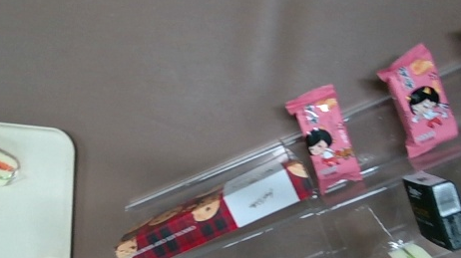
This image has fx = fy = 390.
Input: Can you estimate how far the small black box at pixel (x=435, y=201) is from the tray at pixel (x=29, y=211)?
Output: About 524 mm.
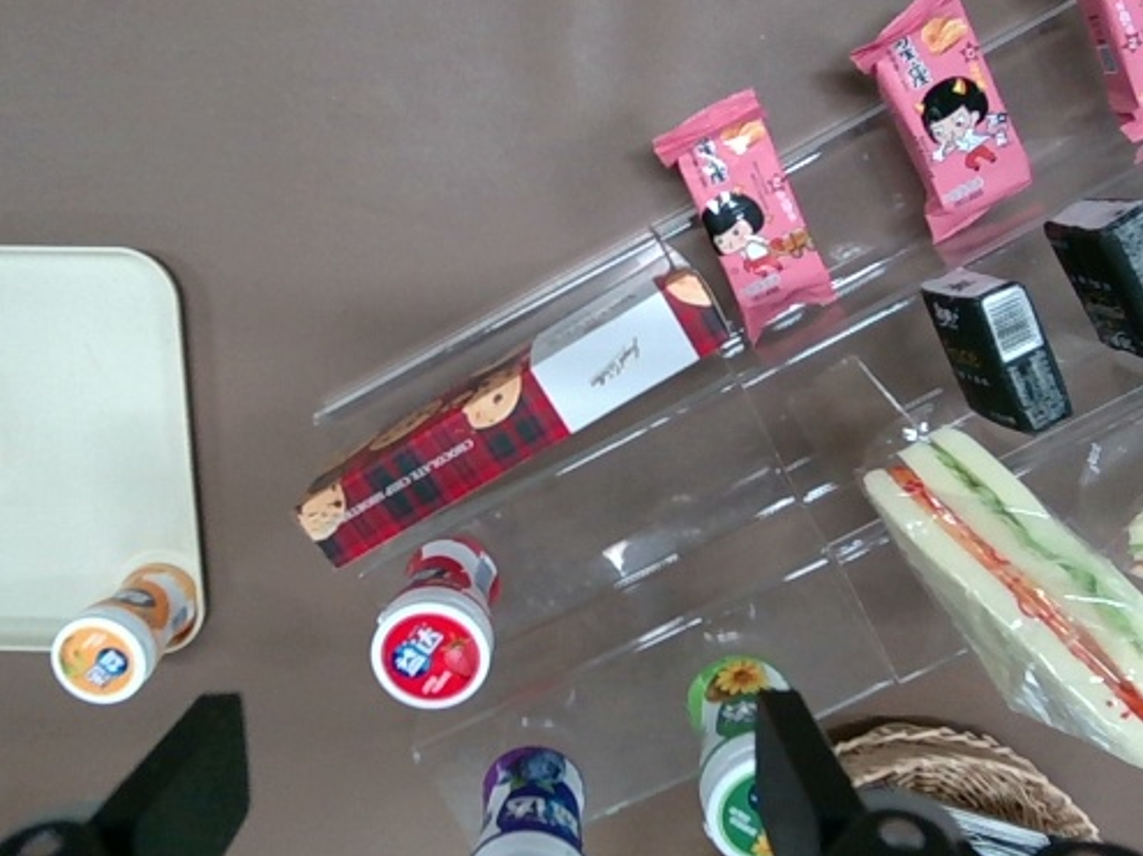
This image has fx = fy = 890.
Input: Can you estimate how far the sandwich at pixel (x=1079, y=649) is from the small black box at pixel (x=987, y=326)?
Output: About 141 mm.
